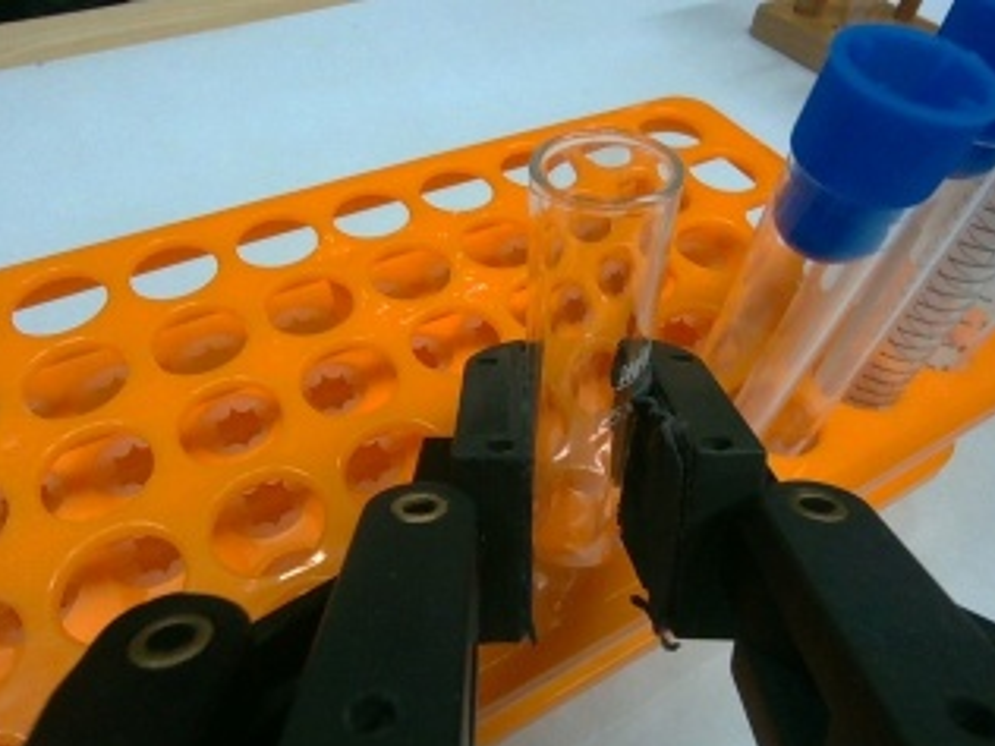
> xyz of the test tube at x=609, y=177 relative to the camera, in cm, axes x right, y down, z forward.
(1.0, -2.0, 6.9)
